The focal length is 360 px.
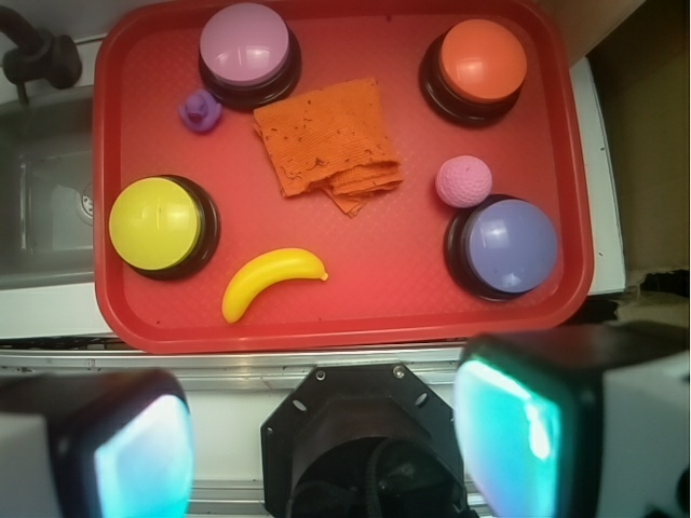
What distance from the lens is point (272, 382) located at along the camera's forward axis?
29.9 centimetres

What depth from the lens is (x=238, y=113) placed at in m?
0.306

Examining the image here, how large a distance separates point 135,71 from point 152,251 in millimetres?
175

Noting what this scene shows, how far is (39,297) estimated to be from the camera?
0.305 metres

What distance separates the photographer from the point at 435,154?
0.308 m

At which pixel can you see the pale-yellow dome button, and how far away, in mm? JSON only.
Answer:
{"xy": [158, 225], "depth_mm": 263}

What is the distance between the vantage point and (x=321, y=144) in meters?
0.292

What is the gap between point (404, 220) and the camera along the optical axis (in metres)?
0.304

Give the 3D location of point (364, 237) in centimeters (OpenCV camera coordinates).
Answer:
(3.1, -2.2, 30.2)

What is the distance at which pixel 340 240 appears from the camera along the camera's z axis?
0.991 feet

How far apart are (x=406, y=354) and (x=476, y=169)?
160 millimetres

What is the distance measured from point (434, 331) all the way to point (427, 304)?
0.025m

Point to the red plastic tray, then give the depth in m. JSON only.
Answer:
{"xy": [357, 297], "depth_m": 0.300}

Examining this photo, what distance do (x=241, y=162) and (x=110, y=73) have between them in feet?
0.468

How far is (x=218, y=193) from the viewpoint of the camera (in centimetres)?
30.2

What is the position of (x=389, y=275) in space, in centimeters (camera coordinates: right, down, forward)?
(5.1, 1.0, 30.1)
